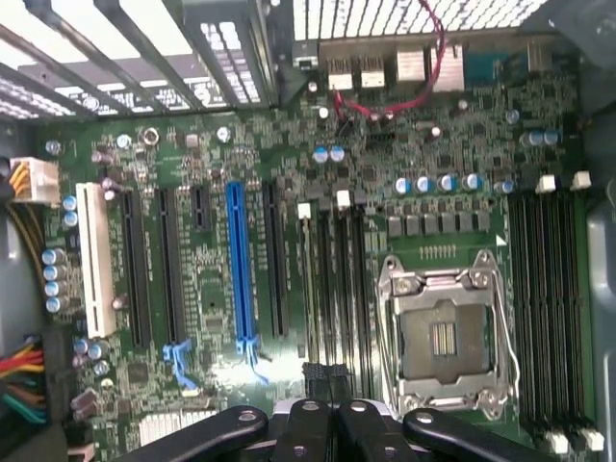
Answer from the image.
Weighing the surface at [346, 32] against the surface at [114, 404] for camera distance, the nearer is the surface at [346, 32].
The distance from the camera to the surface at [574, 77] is 22 cm.
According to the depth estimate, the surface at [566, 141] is 23 cm from the camera.
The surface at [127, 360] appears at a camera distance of 22 cm.
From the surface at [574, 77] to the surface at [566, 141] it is 4 cm.
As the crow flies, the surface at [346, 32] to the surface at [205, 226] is 12 cm.
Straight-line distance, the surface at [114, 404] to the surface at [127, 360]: 3 cm.
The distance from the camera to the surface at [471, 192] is 22 cm.
